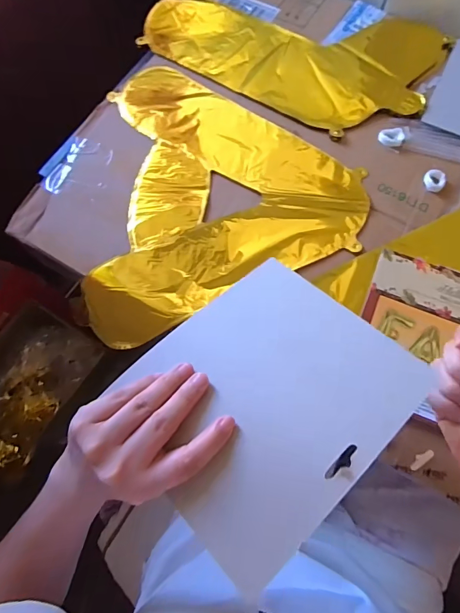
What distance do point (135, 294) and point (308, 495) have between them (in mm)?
294

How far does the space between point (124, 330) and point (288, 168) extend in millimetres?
291

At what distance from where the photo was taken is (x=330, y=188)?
0.483 metres

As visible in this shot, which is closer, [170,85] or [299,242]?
[299,242]

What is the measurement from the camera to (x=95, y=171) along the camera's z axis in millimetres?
517

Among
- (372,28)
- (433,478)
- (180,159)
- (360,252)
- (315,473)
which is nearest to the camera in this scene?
(315,473)

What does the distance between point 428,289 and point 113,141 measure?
1.445ft

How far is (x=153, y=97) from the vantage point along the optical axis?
1.775 feet

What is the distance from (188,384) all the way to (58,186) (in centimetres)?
38.2

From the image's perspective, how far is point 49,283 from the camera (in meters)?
0.988

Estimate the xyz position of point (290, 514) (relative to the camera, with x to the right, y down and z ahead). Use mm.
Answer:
(37, 126, 239)

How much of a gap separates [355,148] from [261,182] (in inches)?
5.24

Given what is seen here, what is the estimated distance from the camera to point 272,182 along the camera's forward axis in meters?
0.490

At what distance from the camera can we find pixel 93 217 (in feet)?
1.626

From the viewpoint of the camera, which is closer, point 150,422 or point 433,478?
point 150,422

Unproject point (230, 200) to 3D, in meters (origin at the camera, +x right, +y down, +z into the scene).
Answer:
(0.001, -0.133, 0.486)

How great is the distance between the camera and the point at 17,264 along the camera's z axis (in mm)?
953

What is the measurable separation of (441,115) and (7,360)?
103.4 cm

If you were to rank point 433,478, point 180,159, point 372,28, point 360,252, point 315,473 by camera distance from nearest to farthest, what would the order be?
point 315,473 → point 433,478 → point 360,252 → point 180,159 → point 372,28

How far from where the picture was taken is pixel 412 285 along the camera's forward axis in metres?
0.433

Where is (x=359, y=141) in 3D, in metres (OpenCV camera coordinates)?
(0.170, -0.217, 0.510)

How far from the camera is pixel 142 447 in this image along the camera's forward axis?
0.831ft

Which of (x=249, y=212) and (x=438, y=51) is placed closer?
(x=249, y=212)
